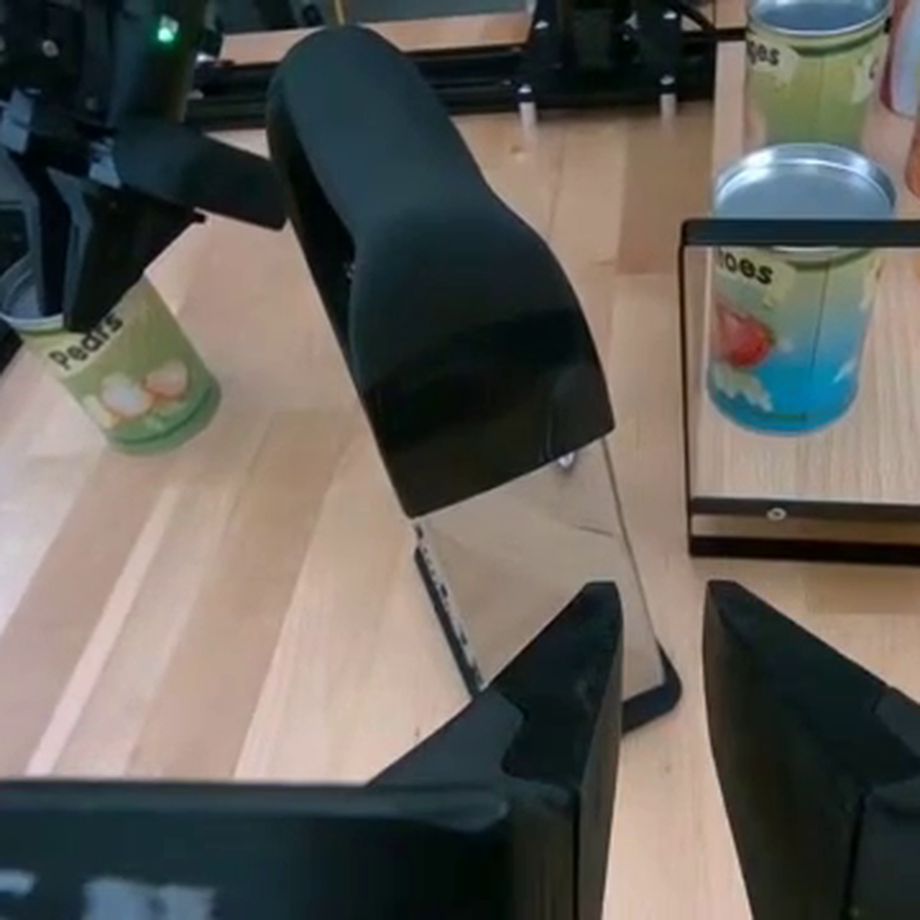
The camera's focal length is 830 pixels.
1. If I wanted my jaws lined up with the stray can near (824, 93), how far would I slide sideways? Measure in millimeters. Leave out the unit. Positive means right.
+106
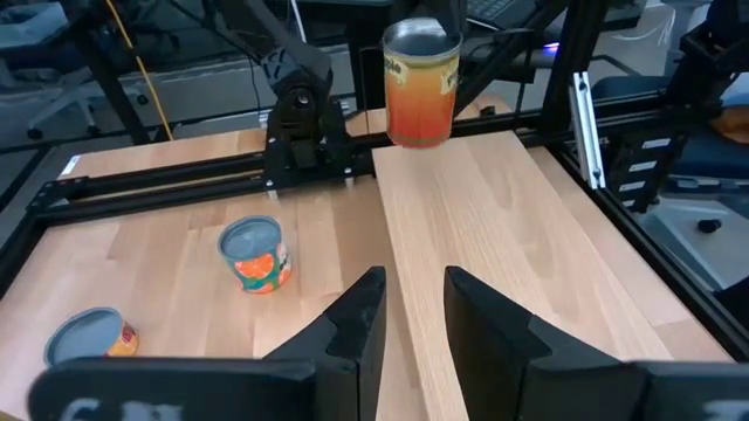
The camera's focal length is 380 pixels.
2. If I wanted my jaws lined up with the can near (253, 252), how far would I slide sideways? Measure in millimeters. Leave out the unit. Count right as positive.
-136
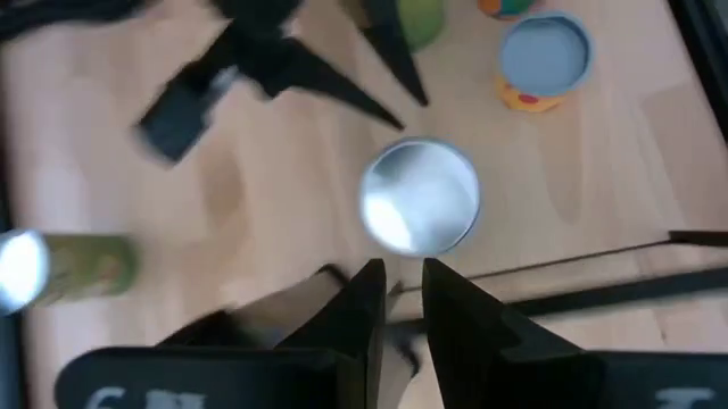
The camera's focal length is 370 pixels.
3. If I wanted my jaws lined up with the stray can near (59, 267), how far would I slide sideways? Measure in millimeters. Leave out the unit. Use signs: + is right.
-273
